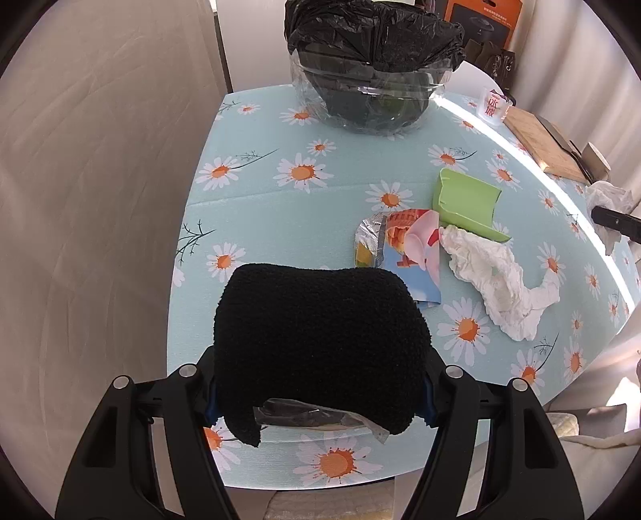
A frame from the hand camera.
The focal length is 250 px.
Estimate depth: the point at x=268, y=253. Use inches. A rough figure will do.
9 inches
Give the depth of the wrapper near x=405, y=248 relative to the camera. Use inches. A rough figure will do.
8 inches
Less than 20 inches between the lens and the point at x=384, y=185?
yes
